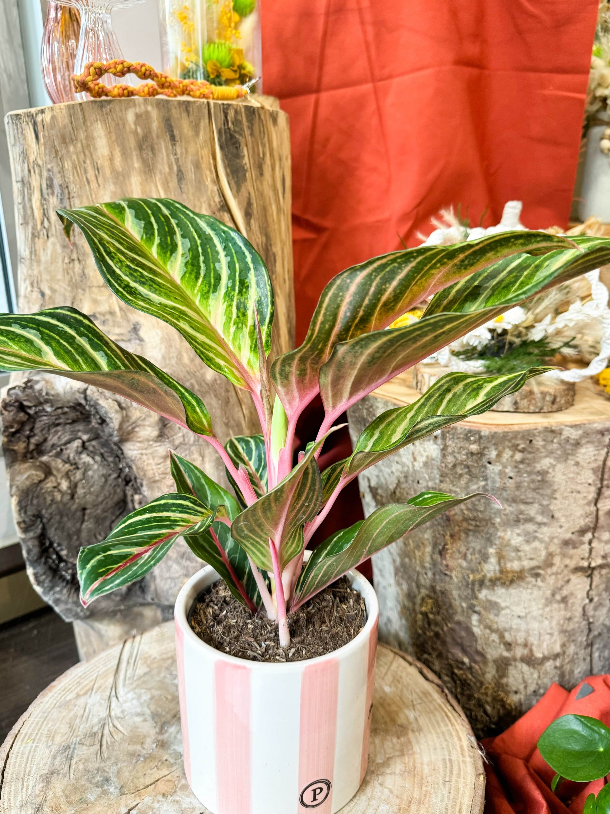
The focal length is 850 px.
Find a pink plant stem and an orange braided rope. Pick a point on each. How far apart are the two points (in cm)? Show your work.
Pink plant stem: at (280, 598), depth: about 57.5 cm
Orange braided rope: at (147, 87), depth: about 73.9 cm
Offset across the image: about 42.3 cm
Depth offset = 73.9 - 57.5 = 16.4 cm
Distance = sqrt(offset across the image^2 + depth offset^2) = sqrt(42.3^2 + 16.4^2) = 45.4 cm
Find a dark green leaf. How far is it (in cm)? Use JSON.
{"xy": [388, 300], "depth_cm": 48.8}
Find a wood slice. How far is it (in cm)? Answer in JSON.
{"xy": [514, 402], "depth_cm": 76.2}
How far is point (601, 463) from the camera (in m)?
0.749
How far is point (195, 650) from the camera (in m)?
0.562
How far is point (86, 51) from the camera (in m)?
0.781
